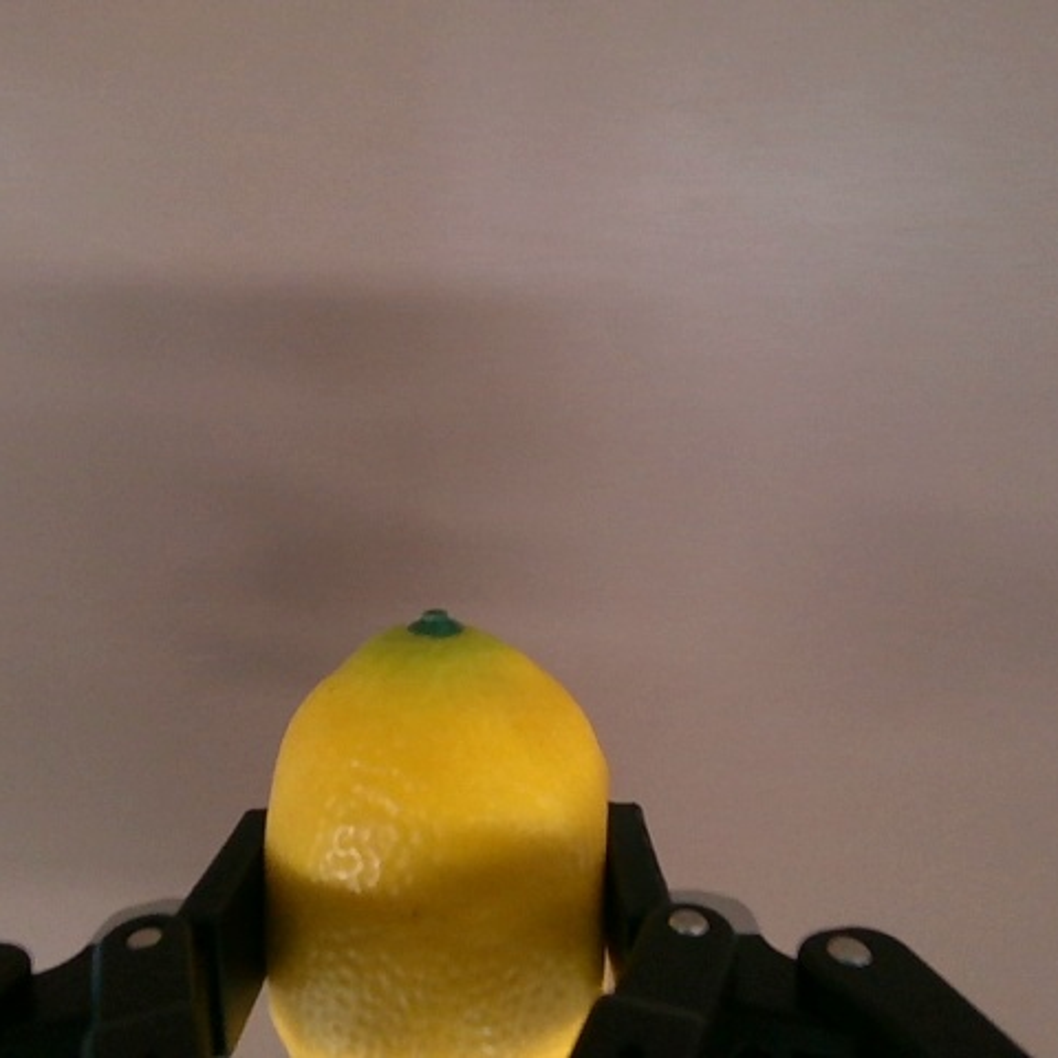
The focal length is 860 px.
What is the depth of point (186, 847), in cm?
39.6
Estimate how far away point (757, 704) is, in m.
0.358
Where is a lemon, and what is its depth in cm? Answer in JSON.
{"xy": [439, 803], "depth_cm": 12.0}
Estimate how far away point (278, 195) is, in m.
0.307
